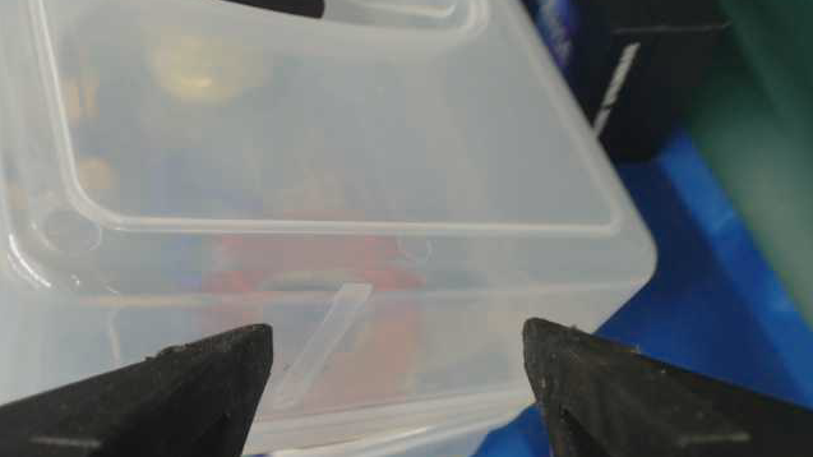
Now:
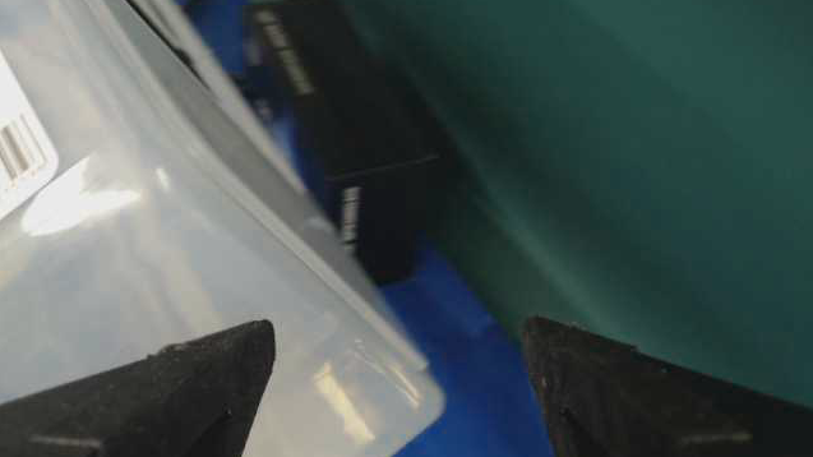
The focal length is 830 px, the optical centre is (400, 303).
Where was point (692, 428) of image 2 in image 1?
on the gripper
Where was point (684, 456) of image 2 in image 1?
on the gripper
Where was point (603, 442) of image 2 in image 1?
on the gripper
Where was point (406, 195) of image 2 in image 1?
[684, 63]
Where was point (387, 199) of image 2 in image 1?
[663, 64]
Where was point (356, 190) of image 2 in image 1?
[635, 49]
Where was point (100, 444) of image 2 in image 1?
on the gripper
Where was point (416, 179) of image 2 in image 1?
[701, 45]
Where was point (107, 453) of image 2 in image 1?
on the gripper
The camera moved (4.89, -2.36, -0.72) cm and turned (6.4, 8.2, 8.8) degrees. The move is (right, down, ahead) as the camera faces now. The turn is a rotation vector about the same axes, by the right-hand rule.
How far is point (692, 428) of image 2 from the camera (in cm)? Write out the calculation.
Match in image 1: it moves with the camera, so can't triangulate
Depth ≈ 9.1 cm
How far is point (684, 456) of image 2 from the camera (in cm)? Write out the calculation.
Match in image 1: it moves with the camera, so can't triangulate
Depth ≈ 8.5 cm
